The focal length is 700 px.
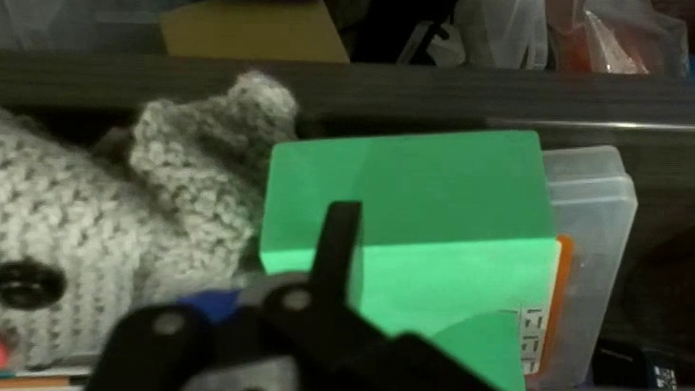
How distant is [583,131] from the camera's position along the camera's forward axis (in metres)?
0.228

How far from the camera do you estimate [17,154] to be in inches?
7.22

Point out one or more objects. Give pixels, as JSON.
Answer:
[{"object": "clear case", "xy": [602, 230]}]

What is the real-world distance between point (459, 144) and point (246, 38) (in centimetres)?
27.0

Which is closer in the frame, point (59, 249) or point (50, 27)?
point (59, 249)

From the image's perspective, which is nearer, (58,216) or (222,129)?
(58,216)

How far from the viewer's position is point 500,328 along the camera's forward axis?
19.0cm

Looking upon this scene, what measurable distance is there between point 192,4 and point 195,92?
0.806 feet

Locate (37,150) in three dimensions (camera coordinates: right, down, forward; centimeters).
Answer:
(-7.7, -1.2, 18.6)

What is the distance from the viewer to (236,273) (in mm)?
205

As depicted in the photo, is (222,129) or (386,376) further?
(222,129)

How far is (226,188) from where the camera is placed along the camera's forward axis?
0.201 meters

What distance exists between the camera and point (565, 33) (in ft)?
1.325

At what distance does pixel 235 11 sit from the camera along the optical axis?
1.421ft

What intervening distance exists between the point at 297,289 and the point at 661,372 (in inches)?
12.40

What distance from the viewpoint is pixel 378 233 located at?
0.172 metres

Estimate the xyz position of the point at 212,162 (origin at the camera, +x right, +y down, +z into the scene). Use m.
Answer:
(-0.038, -0.010, 0.203)
